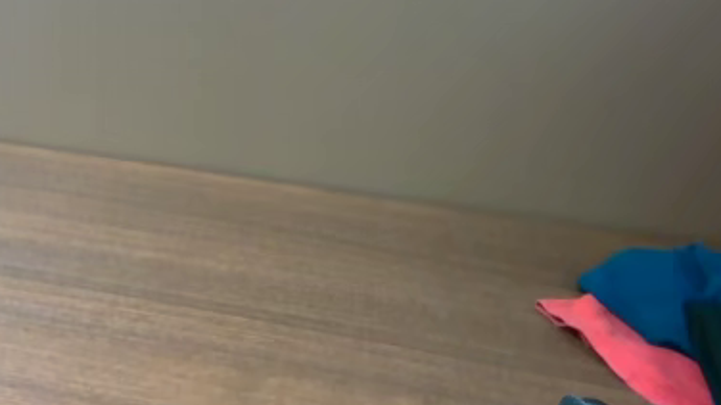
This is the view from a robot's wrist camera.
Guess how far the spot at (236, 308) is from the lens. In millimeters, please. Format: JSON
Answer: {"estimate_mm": 419}
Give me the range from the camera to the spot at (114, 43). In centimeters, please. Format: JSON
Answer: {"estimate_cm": 54.2}
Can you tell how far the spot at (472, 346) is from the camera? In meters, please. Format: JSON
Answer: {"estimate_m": 0.430}
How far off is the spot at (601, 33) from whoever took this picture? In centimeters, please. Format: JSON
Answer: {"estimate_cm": 54.6}
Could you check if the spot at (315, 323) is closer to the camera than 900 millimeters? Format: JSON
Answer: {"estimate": true}
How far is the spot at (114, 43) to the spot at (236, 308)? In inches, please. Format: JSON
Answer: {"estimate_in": 11.3}
